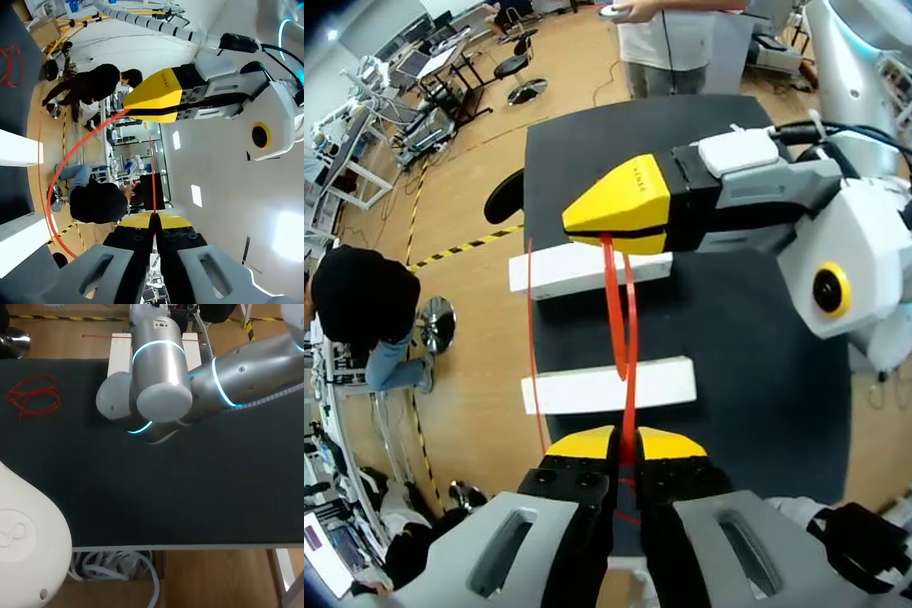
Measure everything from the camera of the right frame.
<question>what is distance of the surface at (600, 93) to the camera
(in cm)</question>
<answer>156.0 cm</answer>
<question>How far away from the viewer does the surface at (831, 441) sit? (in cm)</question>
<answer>38.8 cm</answer>
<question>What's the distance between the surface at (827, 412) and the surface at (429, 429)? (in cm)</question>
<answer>213.0 cm</answer>
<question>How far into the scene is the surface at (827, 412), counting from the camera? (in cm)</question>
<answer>40.4 cm</answer>
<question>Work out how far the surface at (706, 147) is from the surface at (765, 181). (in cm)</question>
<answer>2.8 cm</answer>
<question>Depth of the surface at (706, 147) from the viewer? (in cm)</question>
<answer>9.1 cm</answer>
